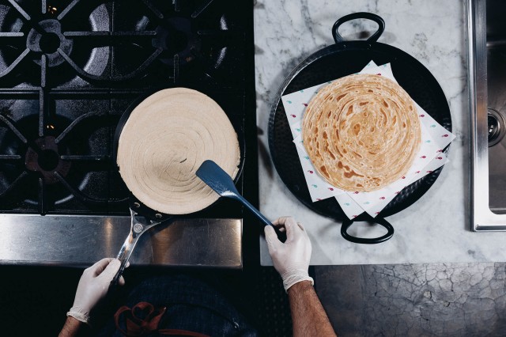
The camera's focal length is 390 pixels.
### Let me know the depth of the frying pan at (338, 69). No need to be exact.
86cm.

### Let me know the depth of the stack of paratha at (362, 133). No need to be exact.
87cm.

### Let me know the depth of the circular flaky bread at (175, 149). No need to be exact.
75cm.

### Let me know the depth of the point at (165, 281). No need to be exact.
88cm.

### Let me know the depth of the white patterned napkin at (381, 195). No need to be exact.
86cm.

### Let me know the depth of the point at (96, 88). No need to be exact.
87cm.

